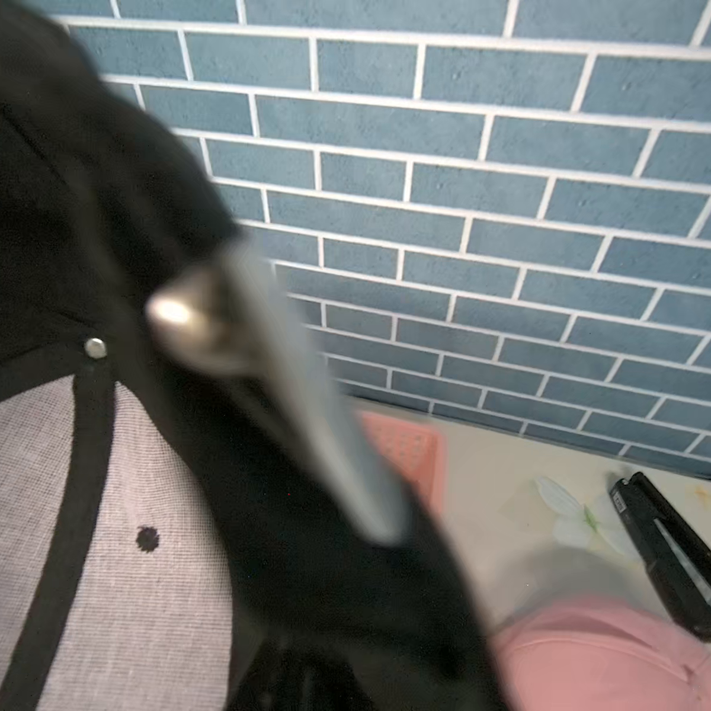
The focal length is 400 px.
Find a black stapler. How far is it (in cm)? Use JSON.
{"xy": [685, 553], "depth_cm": 39.7}
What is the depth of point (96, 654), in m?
0.126
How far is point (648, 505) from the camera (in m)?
0.434
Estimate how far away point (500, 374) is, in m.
0.501
